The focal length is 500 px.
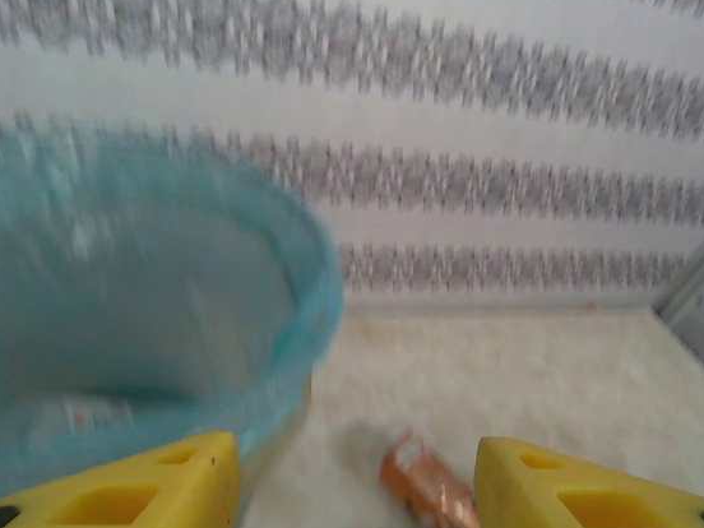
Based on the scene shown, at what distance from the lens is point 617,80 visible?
57.7cm

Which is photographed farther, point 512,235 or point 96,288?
point 512,235

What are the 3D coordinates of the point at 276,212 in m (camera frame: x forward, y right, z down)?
(0.364, -0.055, -0.037)

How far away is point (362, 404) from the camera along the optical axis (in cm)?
57.3

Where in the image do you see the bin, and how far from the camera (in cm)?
[305,297], 27.3 cm

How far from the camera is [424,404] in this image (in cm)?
59.4

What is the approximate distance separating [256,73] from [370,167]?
16.2cm

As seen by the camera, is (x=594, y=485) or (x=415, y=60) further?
(x=415, y=60)

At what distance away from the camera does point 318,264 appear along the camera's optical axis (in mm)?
300

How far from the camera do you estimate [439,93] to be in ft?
1.733

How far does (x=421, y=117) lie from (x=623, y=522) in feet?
1.674

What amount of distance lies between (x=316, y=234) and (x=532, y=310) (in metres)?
0.594

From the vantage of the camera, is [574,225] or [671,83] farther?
[574,225]

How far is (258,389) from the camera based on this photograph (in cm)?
21.7

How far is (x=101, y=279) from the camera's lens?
0.365 metres

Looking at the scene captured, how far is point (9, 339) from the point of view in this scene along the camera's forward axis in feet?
1.086

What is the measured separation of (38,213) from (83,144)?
0.054 meters

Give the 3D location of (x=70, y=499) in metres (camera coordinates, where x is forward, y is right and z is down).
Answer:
(0.066, -0.038, 0.032)
